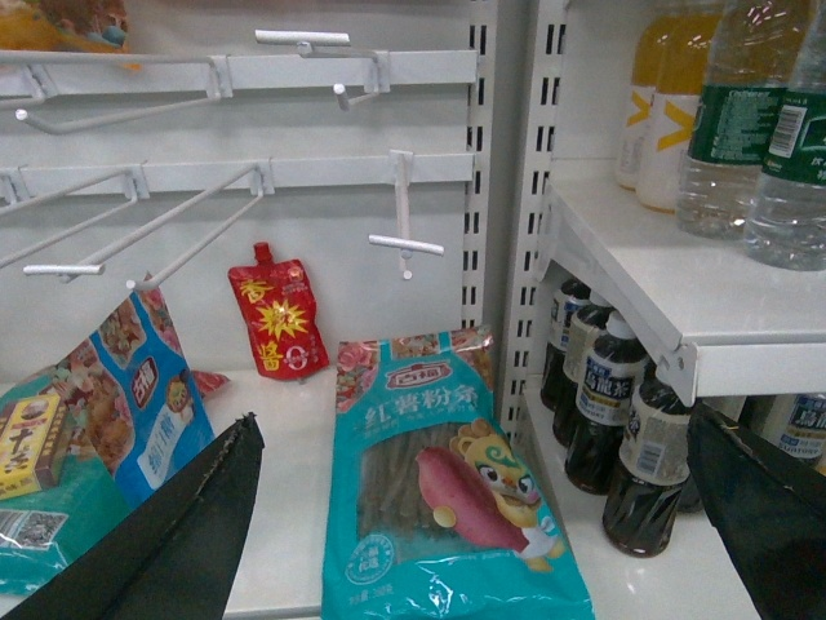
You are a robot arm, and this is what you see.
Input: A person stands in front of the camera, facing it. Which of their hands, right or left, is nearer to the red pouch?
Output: Right
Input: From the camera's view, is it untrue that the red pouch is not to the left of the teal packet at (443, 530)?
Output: Yes
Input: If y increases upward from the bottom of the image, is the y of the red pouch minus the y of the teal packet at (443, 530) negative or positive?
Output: Positive
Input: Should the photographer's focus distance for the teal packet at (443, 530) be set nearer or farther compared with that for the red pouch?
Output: Nearer
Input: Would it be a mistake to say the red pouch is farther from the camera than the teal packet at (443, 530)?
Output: No
